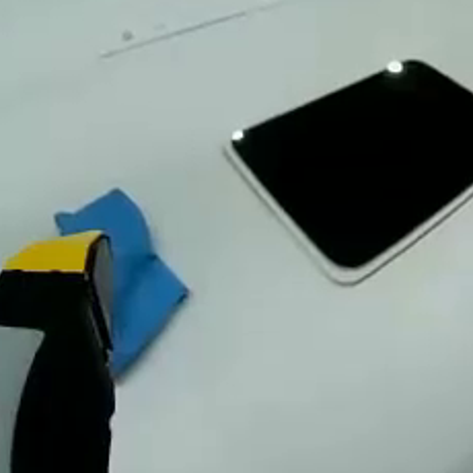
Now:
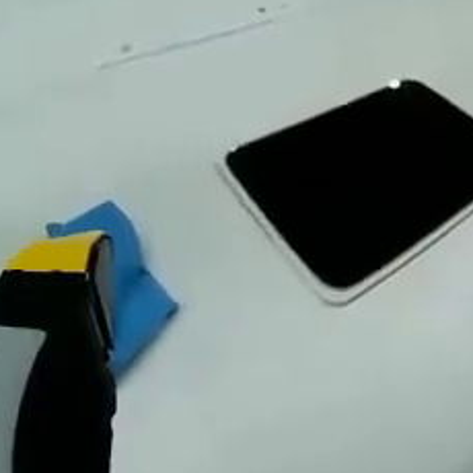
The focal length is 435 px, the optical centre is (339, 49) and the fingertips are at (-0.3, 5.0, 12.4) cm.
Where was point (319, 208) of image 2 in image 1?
[327, 189]
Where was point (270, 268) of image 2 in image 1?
[279, 250]
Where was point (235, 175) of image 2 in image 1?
[242, 159]
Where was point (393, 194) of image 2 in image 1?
[400, 173]
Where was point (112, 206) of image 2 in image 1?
[120, 194]
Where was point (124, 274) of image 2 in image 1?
[132, 262]
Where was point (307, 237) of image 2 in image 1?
[316, 218]
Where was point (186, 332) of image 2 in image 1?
[195, 319]
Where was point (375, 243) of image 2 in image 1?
[384, 222]
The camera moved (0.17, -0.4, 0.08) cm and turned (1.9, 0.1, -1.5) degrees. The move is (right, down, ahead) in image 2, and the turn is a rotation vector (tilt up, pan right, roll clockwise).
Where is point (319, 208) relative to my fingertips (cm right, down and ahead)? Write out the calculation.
In image 1: (327, 189)
Lens distortion: small
With the camera's turn undone = (327, 189) rotated by (-1.9, -0.1, 1.5) degrees = (322, 205)
Parallax in x = 322 - 319 = 3 px, too small to triangulate
Depth by eye ≈ 31.0 cm
Right of the camera ≈ -1.5 cm
Down from the camera ≈ 11.9 cm
From the fingertips = (right, down, depth) - fingertips = (-1.5, 11.9, 31.0) - (-0.3, 5.0, 12.4) = (-1.2, 6.9, 18.6) cm
Between the fingers? no
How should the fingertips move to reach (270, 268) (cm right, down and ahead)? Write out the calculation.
In image 1: (279, 250)
Lens distortion: too large to triangulate
Depth by eye ≈ 26.5 cm
Right of the camera ≈ -4.7 cm
Down from the camera ≈ 14.8 cm
From the fingertips = (right, down, depth) - fingertips = (-4.7, 14.8, 26.5) - (-0.3, 5.0, 12.4) = (-4.4, 9.8, 14.1) cm
Between the fingers? no
